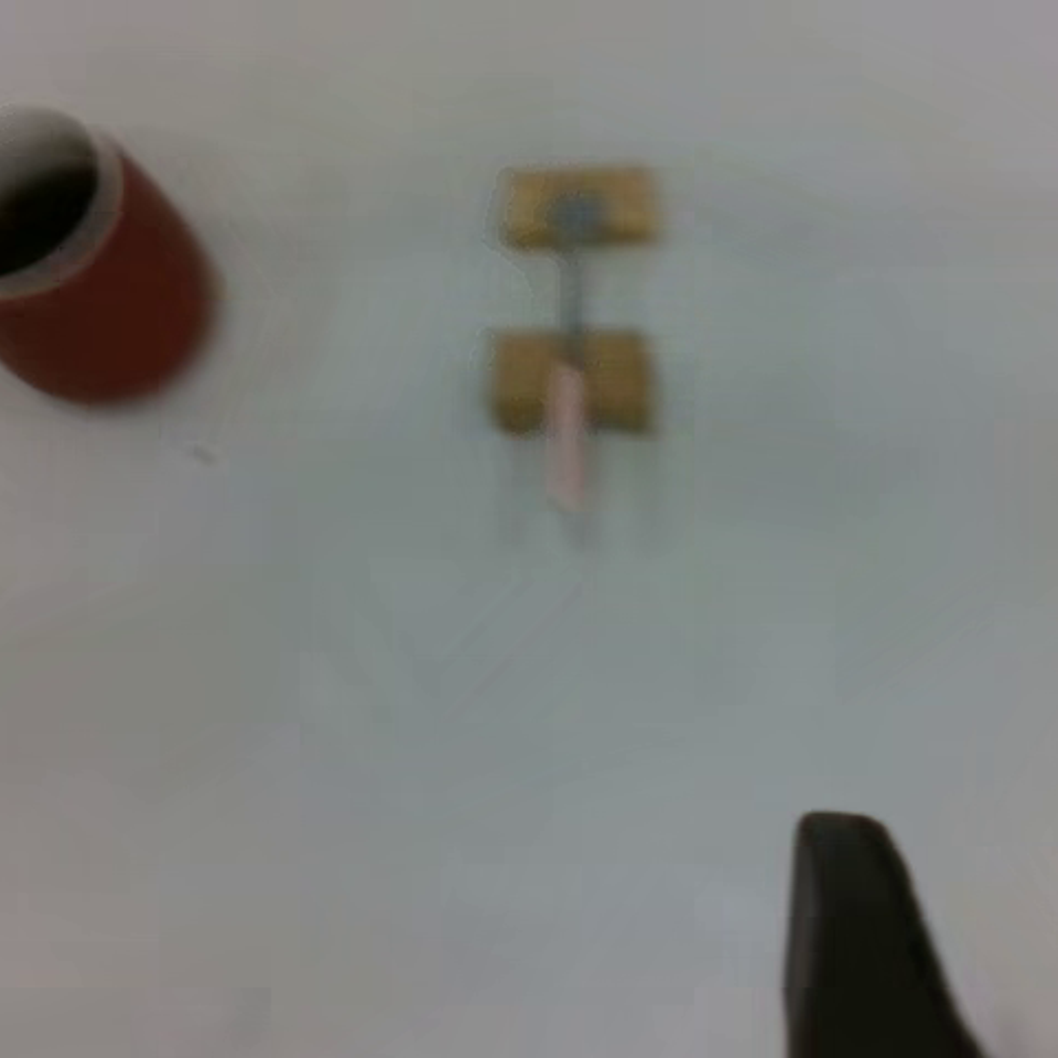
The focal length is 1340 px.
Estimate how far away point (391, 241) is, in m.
0.581
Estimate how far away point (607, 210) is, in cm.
56.4
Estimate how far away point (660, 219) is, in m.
0.570
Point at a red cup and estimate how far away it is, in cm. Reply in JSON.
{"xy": [95, 320], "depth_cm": 50.9}
